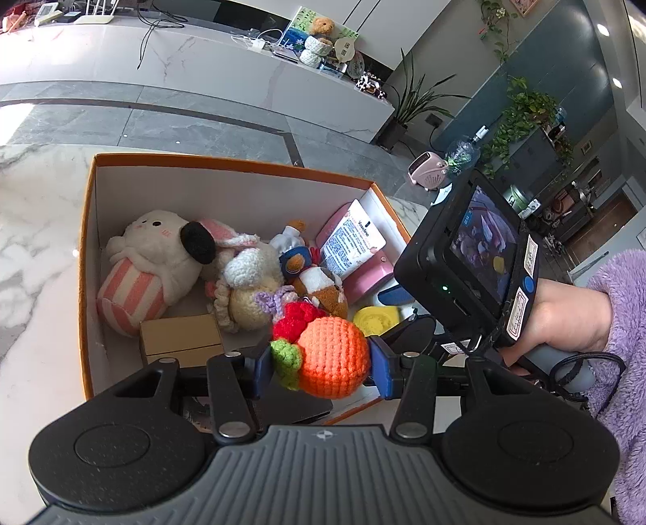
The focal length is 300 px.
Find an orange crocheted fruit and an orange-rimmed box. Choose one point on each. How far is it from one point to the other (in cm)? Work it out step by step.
Orange crocheted fruit: at (333, 355), depth ≈ 12.8 cm
Orange-rimmed box: at (226, 162), depth ≈ 21.9 cm
Gap in the image plane ≈ 14.6 cm
Depth gap = 21.9 − 12.8 = 9.1 cm
Total distance = √(gap in the image plane² + depth gap²) = √(14.6² + 9.1²) = 17.2 cm
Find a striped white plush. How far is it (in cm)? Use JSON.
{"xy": [154, 259], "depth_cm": 18.8}
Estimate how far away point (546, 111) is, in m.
1.752
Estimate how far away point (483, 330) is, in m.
0.135
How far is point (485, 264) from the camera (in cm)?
13.7
